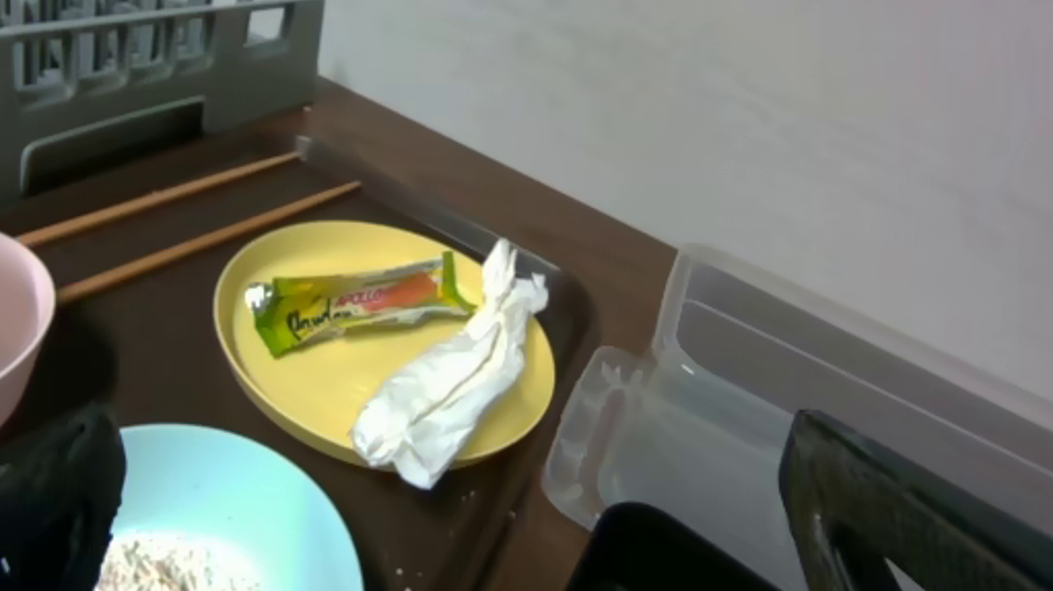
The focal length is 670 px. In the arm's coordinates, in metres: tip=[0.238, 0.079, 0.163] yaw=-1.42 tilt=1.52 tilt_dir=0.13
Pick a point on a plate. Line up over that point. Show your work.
Plate: pixel (308, 392)
Going straight down, the gripper lands: below the picture
Offset right in the picture ≈ -0.026 m
Offset up in the picture ≈ 0.182 m
Picture right, in the arm's axes = (cos(yaw), sin(yaw)) = (cos(-1.42), sin(-1.42)) = (0.150, -0.989)
Picture up, in the arm's axes = (-sin(yaw), cos(yaw)) = (0.989, 0.150)
Move = offset right × picture right + offset up × picture up = -0.026 × (0.150, -0.989) + 0.182 × (0.989, 0.150) = (0.176, 0.053) m
New position = tip + move = (0.238, 0.079) + (0.176, 0.053) = (0.414, 0.132) m
Length of the move = √(0.176² + 0.053²) = 0.184 m
Lined up already (within 0.02 m)? 0.184 ≥ 0.02, so no
